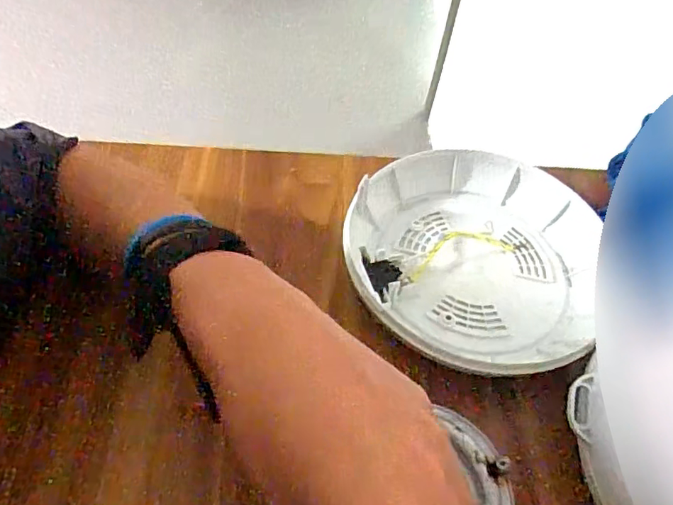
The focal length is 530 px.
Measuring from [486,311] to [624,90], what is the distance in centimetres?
37.1

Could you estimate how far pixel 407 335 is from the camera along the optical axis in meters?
0.345

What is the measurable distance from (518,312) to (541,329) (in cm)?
2.0

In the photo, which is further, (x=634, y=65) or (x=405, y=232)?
(x=634, y=65)

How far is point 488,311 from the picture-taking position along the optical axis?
39.8cm

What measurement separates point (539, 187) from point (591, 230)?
0.056 metres

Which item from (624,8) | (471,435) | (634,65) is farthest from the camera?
(634,65)

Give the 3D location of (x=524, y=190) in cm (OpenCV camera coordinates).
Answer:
(16.4, -5.4, 46.1)

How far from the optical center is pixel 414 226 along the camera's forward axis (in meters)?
0.439

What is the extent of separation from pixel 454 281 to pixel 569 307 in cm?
8.9

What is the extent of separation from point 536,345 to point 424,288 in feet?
0.293

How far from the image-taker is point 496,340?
384 mm

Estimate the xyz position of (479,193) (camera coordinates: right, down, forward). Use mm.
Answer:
(126, -52, 467)

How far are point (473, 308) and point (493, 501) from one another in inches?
5.53

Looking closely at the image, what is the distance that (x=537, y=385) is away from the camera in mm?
354

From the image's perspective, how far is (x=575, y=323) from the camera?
39.0cm

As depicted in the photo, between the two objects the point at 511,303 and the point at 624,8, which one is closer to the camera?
the point at 511,303

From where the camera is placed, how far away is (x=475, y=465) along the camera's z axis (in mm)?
308

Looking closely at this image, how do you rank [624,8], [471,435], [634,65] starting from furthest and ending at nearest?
1. [634,65]
2. [624,8]
3. [471,435]

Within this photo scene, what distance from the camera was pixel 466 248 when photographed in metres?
0.429

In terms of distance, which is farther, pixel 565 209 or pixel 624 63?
pixel 624 63

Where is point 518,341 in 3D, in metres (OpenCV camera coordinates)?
(0.133, 0.065, 0.385)

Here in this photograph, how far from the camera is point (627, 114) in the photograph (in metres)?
0.613
